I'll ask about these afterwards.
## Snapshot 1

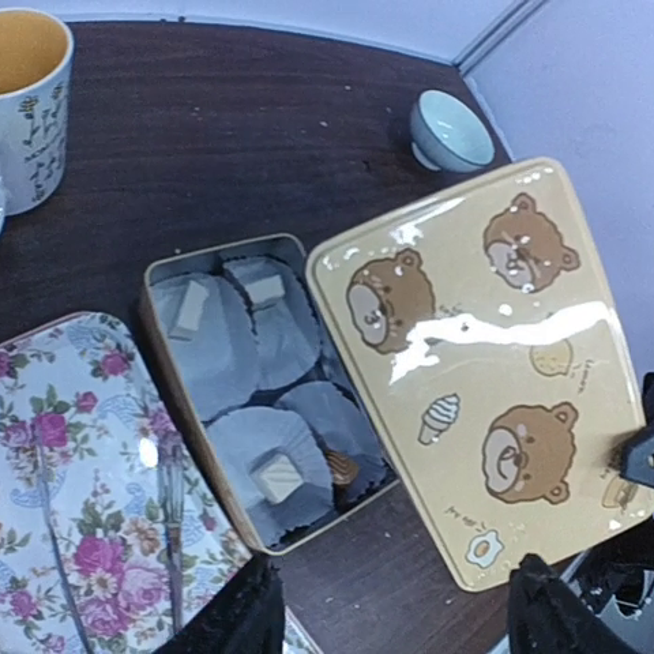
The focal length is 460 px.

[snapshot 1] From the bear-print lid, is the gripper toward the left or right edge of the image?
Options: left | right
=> left
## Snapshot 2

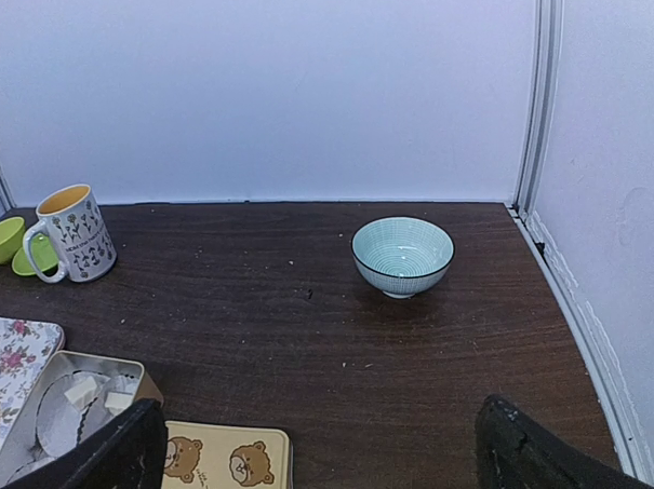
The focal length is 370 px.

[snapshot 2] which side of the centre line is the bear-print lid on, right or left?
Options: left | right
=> left
